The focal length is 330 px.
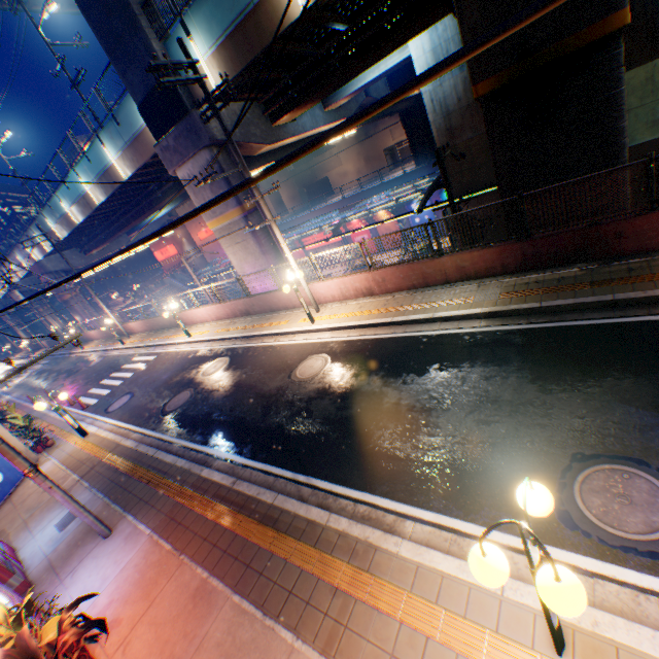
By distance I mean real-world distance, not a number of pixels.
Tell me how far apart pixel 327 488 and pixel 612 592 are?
14.0ft

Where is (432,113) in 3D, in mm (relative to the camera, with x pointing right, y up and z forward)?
(5643, 11764, 17969)

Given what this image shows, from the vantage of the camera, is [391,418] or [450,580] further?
[391,418]

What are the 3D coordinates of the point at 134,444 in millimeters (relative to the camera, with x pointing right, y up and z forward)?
(-6611, -3890, 11164)

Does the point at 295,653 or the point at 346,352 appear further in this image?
the point at 346,352

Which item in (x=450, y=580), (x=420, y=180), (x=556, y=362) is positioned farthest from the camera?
(x=420, y=180)

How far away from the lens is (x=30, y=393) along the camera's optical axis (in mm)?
26953

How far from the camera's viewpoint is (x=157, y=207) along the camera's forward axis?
26188mm

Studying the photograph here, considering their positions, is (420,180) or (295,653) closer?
(295,653)

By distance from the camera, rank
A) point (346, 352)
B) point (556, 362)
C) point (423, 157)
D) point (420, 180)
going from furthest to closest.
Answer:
point (423, 157)
point (420, 180)
point (346, 352)
point (556, 362)

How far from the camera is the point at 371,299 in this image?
42.4 ft

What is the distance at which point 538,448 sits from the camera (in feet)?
17.7

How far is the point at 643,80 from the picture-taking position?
45.0ft

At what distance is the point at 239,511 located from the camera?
6.72 meters

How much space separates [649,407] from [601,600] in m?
3.11

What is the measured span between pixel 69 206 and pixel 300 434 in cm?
2878

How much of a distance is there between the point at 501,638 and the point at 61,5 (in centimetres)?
4523

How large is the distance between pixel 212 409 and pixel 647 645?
35.5 ft

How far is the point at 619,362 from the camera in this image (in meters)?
6.10

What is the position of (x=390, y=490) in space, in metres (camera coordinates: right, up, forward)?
(1.10, -2.89, 5.90)

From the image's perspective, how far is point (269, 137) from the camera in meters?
16.9

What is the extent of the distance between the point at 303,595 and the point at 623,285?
899cm

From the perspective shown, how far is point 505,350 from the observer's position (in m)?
7.66
